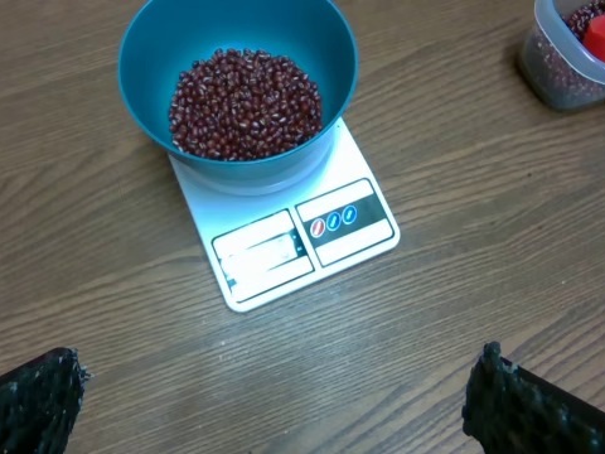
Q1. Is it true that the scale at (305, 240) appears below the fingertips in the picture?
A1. no

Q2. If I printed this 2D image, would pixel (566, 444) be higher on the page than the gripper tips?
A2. no

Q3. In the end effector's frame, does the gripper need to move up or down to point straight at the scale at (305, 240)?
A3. down

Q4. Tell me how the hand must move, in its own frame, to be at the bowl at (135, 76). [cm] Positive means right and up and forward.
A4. -10.5, +4.1, +24.3

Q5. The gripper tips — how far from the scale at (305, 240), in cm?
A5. 23.6

